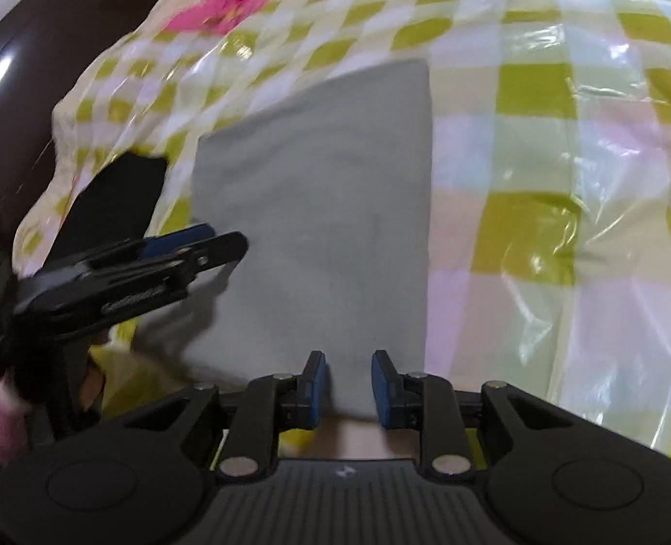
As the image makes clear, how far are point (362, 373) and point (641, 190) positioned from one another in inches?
6.98

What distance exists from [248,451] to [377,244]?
132 mm

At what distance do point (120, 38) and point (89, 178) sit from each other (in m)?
0.511

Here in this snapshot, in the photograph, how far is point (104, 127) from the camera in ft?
1.924

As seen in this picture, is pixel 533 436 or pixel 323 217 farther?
pixel 323 217

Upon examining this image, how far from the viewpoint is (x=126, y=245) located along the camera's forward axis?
0.243m

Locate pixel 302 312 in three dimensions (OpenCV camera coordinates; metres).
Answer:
(-0.017, 0.021, 0.183)

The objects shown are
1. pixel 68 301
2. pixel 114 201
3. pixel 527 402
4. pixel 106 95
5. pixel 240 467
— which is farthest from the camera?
pixel 106 95

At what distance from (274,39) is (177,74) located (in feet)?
0.589

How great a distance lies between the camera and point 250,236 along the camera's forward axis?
222mm

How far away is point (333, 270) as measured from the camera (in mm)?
186

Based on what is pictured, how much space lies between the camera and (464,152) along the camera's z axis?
0.663 ft

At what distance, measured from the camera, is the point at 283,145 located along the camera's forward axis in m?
0.233

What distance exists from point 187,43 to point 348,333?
76.3cm

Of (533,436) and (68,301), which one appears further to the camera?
(68,301)

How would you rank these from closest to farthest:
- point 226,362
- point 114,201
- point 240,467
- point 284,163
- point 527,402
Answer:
point 240,467, point 527,402, point 226,362, point 284,163, point 114,201

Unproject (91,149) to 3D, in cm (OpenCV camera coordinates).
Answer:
(-51.7, -26.1, 60.4)

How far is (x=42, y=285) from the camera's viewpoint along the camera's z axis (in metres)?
0.161

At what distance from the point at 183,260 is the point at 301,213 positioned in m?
0.073

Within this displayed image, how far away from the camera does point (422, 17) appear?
31.1cm

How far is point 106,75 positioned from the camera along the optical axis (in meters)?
0.591

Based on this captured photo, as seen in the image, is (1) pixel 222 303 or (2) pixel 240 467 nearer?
(2) pixel 240 467

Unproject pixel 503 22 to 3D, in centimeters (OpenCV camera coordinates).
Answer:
(14.9, -22.6, 24.0)
